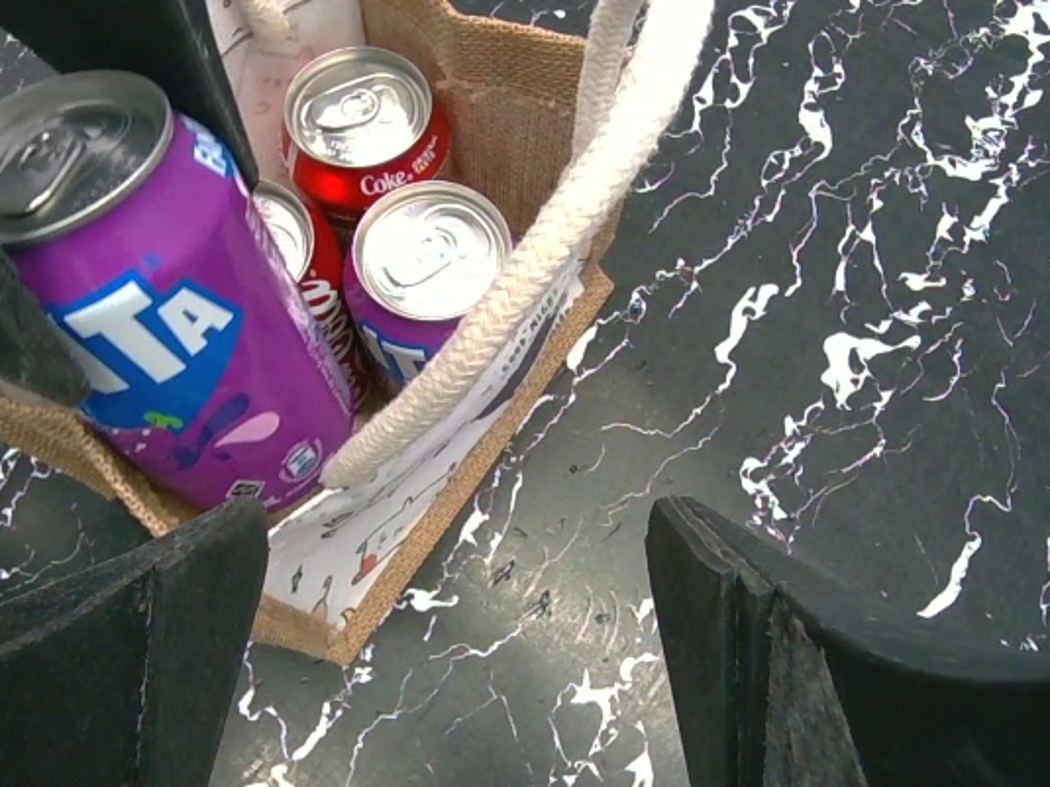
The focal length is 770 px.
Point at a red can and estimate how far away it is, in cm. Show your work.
Position in the image: (366, 132)
Endpoints: (289, 171), (428, 87)
Size in pixels = √((428 - 289)² + (171 - 87)²) = 162 px
Real size ≈ 5.9 cm
Depth = focal length · real size / size in pixels = 770 · 5.9 / 162 = 28.0 cm
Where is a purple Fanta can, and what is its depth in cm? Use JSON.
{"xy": [120, 209], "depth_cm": 14.8}
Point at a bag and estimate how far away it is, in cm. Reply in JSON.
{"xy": [513, 83], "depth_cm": 26.0}
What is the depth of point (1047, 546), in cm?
34.8
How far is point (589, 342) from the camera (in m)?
0.38
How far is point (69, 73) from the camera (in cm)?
17.0
